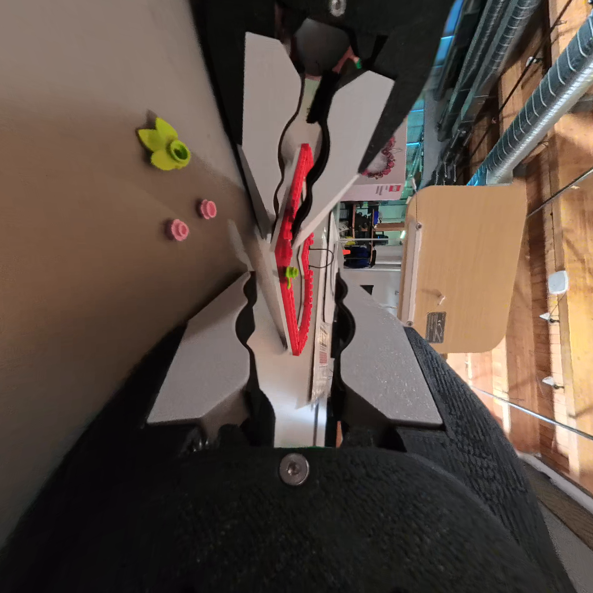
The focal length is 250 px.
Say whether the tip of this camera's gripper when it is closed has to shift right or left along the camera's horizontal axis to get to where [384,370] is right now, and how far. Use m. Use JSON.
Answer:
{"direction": "right", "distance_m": 0.027}

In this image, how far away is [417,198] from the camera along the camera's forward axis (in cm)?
47.5

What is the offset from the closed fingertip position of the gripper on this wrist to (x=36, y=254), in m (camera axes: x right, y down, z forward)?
(-0.057, 0.004, -0.099)

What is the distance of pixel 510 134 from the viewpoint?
3.15m

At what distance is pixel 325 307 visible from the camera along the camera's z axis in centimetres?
48.3

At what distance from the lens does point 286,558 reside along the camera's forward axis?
0.04 m

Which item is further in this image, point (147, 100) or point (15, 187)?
point (147, 100)

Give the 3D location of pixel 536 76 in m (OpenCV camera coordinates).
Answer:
(3.813, -3.503, 3.961)

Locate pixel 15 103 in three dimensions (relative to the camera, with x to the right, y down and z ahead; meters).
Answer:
(-0.056, -0.039, 0.050)

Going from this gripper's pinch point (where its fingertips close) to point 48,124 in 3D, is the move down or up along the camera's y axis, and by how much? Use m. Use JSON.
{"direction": "up", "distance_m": 0.025}

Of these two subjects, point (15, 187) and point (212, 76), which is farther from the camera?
point (212, 76)

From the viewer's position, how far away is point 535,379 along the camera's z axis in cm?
368.3

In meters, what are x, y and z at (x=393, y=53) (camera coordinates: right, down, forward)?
(0.040, -0.101, 0.103)

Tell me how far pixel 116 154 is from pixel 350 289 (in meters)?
0.10

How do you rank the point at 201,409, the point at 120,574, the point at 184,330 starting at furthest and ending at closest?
the point at 184,330 → the point at 201,409 → the point at 120,574

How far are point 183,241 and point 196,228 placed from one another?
0.034 ft

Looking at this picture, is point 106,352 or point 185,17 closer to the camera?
point 106,352

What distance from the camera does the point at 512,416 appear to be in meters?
3.71

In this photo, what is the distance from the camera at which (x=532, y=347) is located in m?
3.75

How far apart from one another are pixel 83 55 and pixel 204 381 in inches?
3.49

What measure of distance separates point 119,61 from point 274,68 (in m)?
0.06

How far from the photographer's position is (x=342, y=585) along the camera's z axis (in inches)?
1.46

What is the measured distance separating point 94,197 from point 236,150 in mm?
89

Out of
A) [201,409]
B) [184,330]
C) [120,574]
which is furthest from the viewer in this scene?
[184,330]

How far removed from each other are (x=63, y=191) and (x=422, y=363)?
0.11 m

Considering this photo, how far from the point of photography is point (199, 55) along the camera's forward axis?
10.2cm

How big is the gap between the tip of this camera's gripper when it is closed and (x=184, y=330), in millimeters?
78
